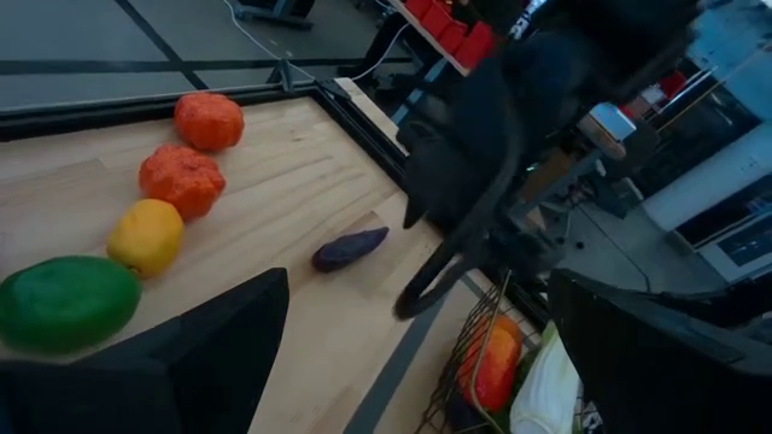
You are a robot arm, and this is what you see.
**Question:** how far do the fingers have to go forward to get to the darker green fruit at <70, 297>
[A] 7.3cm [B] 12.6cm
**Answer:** [B] 12.6cm

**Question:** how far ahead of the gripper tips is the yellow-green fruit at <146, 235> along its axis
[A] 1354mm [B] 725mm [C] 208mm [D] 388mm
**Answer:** [C] 208mm

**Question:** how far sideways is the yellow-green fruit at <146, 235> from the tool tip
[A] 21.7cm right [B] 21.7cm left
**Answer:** [B] 21.7cm left

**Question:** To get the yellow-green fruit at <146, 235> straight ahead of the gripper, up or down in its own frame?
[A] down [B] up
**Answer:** [A] down

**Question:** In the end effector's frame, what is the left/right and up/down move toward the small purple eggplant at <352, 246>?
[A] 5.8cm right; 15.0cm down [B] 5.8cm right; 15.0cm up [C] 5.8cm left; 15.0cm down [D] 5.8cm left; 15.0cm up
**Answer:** [C] 5.8cm left; 15.0cm down

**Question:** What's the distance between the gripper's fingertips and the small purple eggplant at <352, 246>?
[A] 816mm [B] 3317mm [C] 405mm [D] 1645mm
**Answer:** [C] 405mm

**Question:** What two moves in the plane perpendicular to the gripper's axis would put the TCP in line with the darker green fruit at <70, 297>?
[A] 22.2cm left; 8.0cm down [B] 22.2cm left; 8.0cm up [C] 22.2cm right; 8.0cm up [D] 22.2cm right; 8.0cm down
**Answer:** [A] 22.2cm left; 8.0cm down

